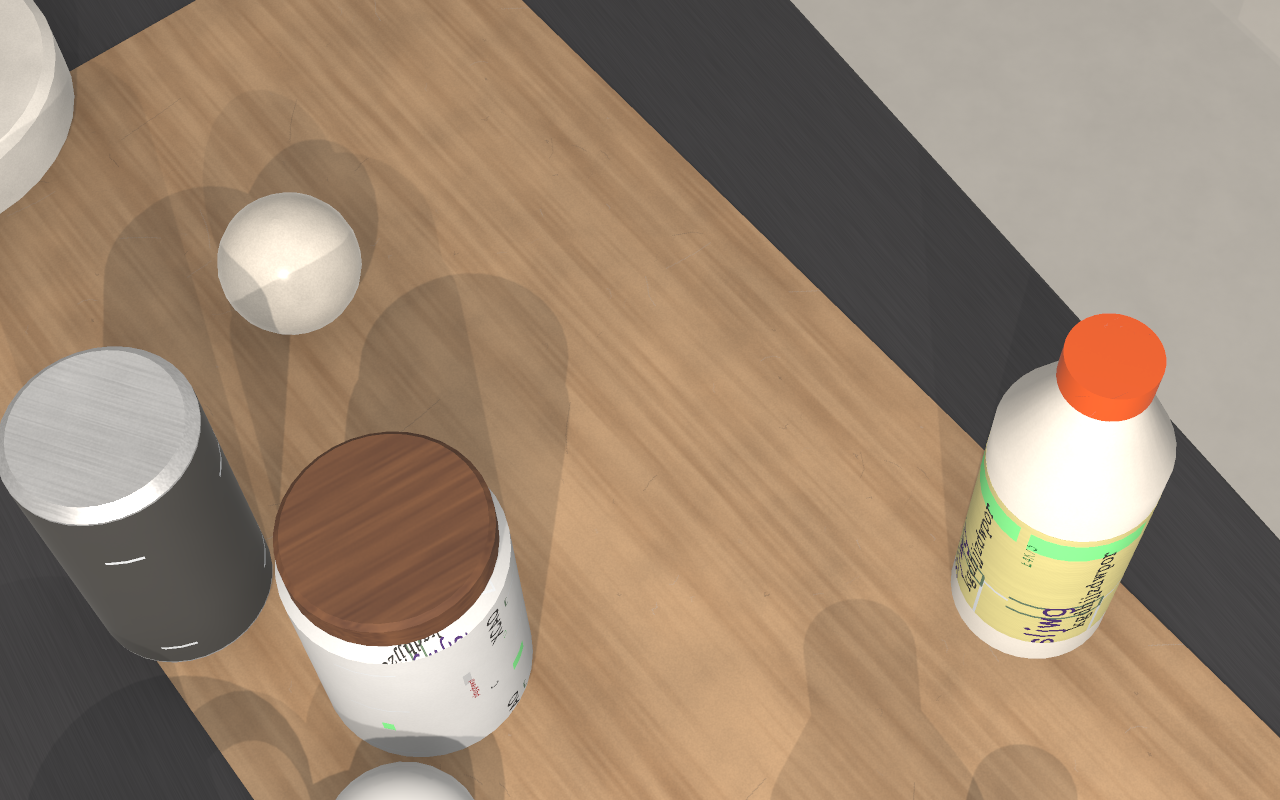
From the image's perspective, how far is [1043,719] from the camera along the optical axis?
650 mm

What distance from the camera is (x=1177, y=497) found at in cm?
69.6

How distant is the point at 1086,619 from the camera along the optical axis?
0.639 metres

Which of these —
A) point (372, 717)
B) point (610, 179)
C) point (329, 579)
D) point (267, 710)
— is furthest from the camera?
point (610, 179)

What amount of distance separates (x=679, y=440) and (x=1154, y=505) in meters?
0.201

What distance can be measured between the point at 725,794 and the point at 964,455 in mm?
165

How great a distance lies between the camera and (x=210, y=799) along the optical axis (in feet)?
2.122

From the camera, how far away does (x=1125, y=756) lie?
2.108ft

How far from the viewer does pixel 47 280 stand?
0.760 meters

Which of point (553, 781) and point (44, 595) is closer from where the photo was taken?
point (553, 781)

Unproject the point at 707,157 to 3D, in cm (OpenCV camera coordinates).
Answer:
(2.9, -10.5, 78.5)

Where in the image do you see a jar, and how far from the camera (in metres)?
(405, 592), 0.559 metres

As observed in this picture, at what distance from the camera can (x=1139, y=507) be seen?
56.5cm

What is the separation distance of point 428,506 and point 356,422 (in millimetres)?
156

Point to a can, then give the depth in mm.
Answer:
(137, 501), 570 mm

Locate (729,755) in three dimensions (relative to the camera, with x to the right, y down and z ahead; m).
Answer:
(0.032, 0.127, 0.647)

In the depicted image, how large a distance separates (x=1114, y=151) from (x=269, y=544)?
139.5cm

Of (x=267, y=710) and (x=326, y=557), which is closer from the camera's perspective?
(x=326, y=557)

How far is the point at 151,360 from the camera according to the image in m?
0.594
